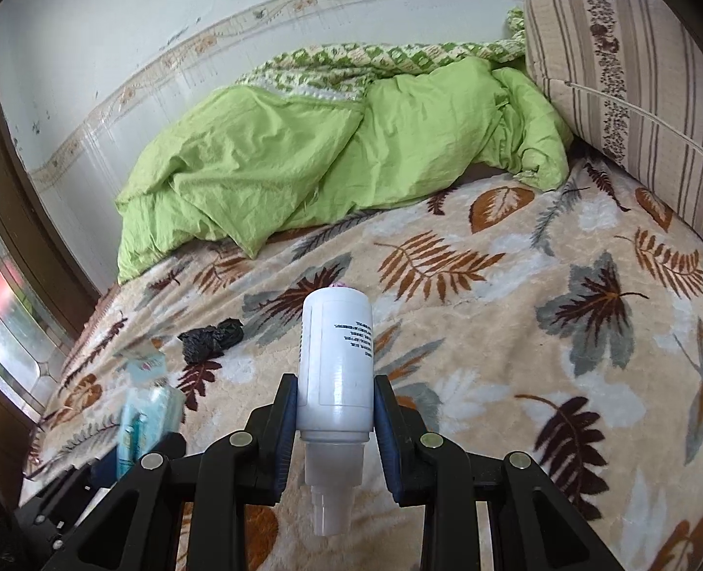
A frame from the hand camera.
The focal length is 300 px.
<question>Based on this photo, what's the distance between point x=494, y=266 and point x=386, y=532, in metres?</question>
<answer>Roughly 0.288 m.</answer>
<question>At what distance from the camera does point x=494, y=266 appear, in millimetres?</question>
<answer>Roughly 318 mm.</answer>
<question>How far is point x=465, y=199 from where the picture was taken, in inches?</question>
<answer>Roughly 18.6 in.</answer>
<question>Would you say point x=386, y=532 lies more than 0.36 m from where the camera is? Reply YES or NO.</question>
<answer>NO.</answer>
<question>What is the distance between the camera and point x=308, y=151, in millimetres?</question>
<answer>Roughly 486 mm.</answer>
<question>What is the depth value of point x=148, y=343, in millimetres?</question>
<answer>Roughly 387 mm.</answer>
